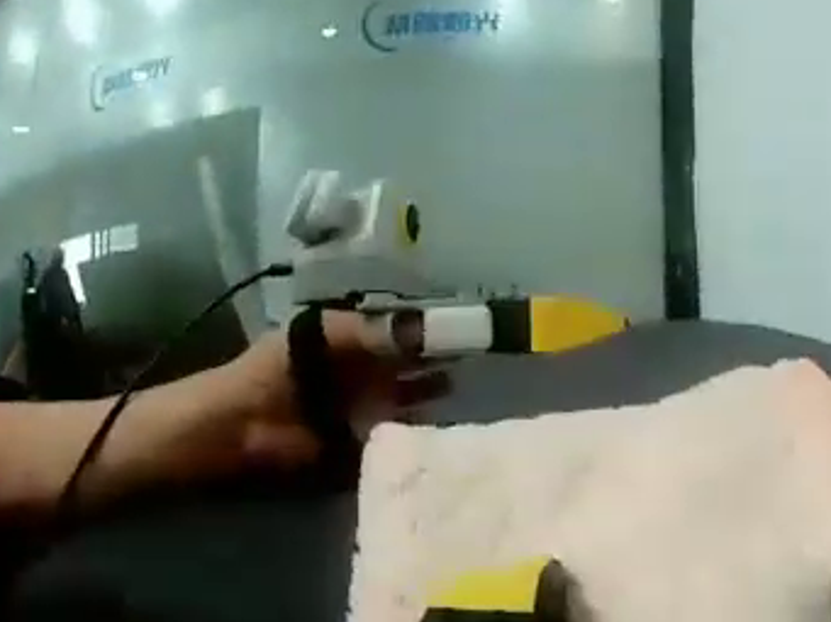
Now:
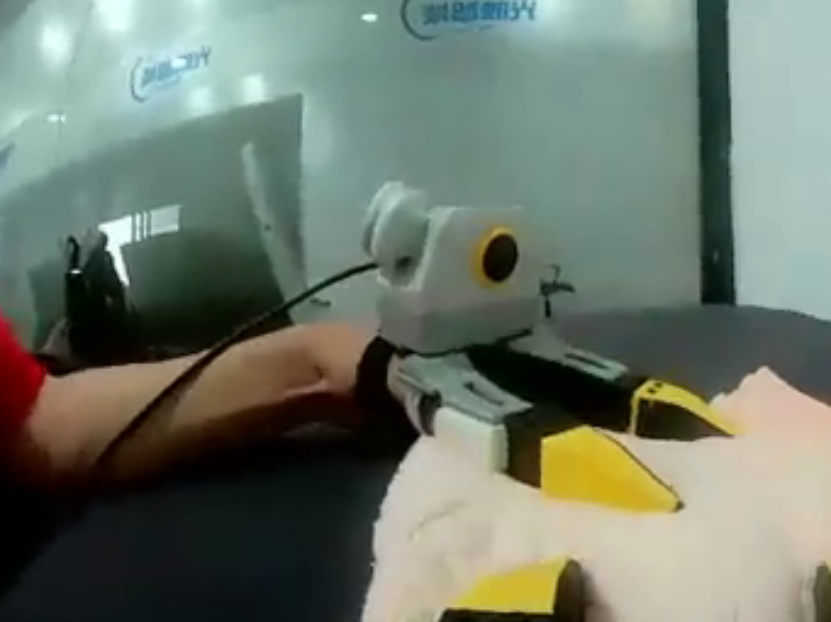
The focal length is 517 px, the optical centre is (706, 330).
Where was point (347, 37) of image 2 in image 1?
[307, 49]
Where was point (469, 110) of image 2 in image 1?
[429, 124]
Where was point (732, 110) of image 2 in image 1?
[695, 123]
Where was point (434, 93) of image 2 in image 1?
[394, 106]
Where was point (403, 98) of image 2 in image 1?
[362, 111]
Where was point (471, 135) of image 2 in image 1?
[431, 149]
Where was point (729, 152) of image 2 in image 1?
[693, 165]
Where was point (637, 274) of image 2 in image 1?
[600, 290]
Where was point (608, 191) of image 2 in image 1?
[569, 206]
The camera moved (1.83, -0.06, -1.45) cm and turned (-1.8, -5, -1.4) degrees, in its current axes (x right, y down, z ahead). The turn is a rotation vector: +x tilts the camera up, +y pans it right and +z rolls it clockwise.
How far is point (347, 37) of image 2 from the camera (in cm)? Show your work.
Match in image 1: (307, 49)
Lens distortion: too large to triangulate
Estimated depth ~ 64.4 cm
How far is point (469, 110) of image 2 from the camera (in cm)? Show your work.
Match in image 1: (429, 124)
Lens distortion: too large to triangulate
Estimated depth ~ 77.0 cm
